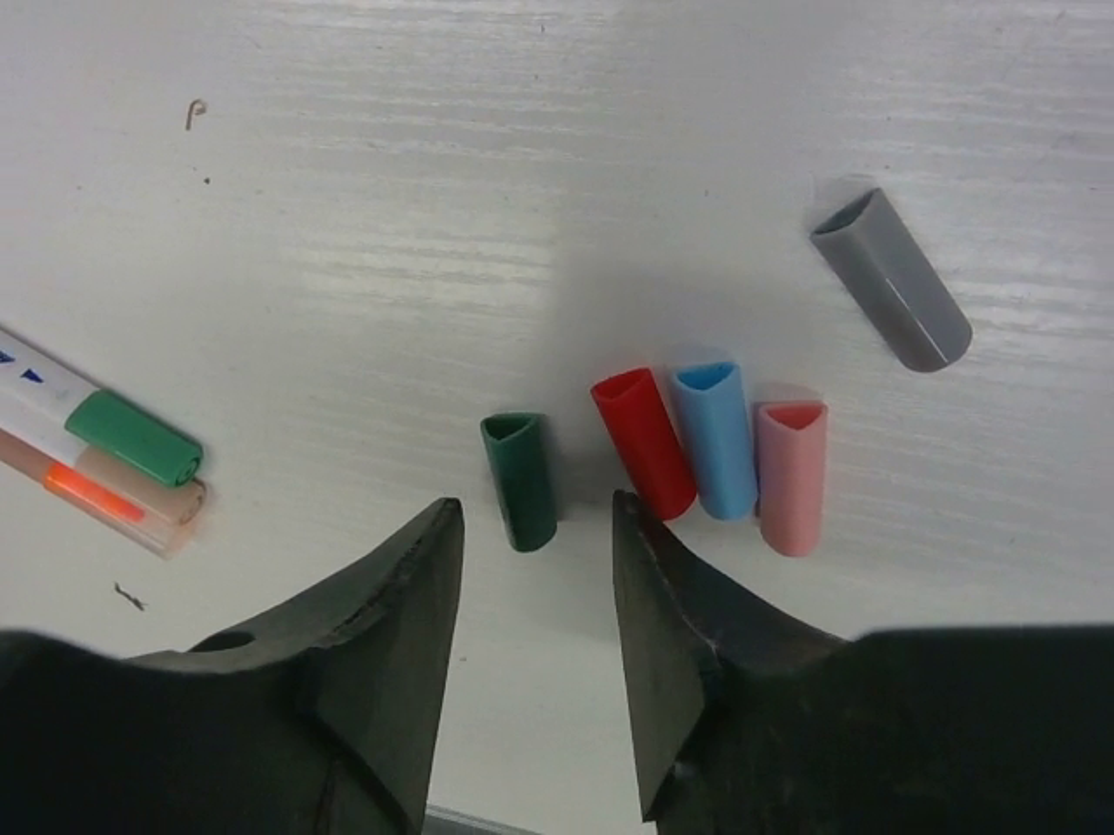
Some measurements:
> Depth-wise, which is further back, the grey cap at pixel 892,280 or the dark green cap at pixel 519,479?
I think the dark green cap.
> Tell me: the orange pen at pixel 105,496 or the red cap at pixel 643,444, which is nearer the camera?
Pretty sure it's the red cap.
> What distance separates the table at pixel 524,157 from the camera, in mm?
Approximately 124 millimetres.
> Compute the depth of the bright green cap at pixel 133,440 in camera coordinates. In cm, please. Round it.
Approximately 17 centimetres.
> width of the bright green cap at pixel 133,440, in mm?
It's about 13 millimetres across.
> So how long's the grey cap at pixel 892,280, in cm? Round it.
I'd guess 3 centimetres.
